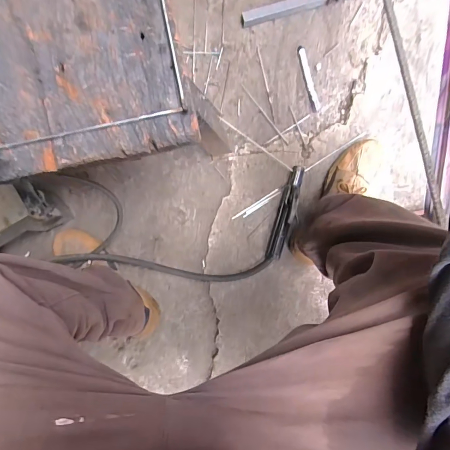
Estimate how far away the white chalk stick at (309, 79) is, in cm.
73.4
